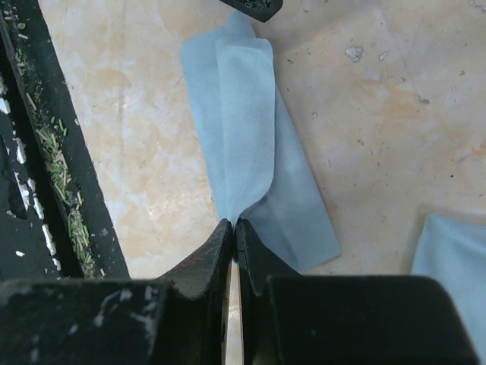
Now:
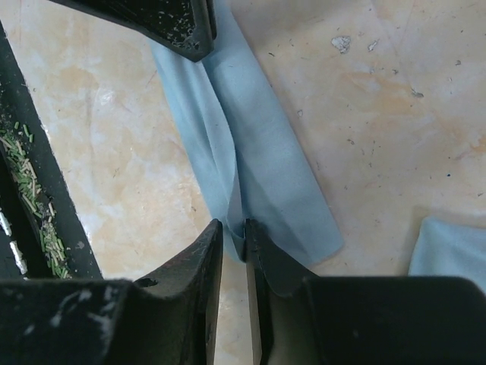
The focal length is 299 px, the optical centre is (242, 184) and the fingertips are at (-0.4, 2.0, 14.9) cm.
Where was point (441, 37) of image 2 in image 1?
[446, 50]
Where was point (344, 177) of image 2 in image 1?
[353, 175]
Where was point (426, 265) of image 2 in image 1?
[428, 257]
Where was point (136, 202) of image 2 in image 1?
[159, 192]
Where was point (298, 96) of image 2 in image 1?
[313, 100]
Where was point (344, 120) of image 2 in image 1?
[355, 122]
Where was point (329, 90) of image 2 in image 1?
[341, 95]
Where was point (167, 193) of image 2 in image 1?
[189, 184]
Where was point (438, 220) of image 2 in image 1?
[441, 216]
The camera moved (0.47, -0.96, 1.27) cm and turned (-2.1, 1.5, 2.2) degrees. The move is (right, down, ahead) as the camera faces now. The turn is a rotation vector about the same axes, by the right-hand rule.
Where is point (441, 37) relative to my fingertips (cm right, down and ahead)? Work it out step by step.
Match in image 1: (446, 50)
Lens distortion: small
Corrected for the turn = (446, 50) rotated by (2.1, -1.5, -2.2) degrees = (433, 31)
Shift in x = 433 - 441 = -8 px, too small to triangulate
Depth by eye ≈ 13.9 cm
Right of the camera ≈ 9.4 cm
Down from the camera ≈ -7.0 cm
From the fingertips = (right, down, depth) - fingertips = (9.4, -7.0, 13.9) - (-0.4, 2.0, 14.9) = (9.8, -9.0, -1.0) cm
If I closed now, would that point be between the fingertips? no
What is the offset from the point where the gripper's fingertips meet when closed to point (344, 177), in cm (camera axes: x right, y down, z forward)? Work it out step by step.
Match in image 1: (353, 175)
Lens distortion: small
Corrected for the turn = (353, 175) rotated by (2.1, -1.5, -2.2) degrees = (344, 160)
Shift in y = 160 - 177 = -17 px
Pixels from centre = 160 - 184 = -24 px
Depth = (focal length · move down - pixels from centre · move ahead) / shift = (299 · (-0.96) - (-24) · 1.27) / (-17) = (-287.04 - (-30.48)) / (-17) = -256.56 / (-17) = 15.1 cm
Right of the camera = (x - centre x) · depth / focal length = (344 - 242) · 15.1 / 299 = 5.2 cm
Down from the camera = (y - centre y) · depth / focal length = (177 - 184) · 15.1 / 299 = -0.4 cm
From the fingertips = (right, down, depth) - fingertips = (5.2, -0.4, 15.1) - (-0.4, 2.0, 14.9) = (5.6, -2.4, 0.2) cm
If I closed now, would that point be between the fingertips? no
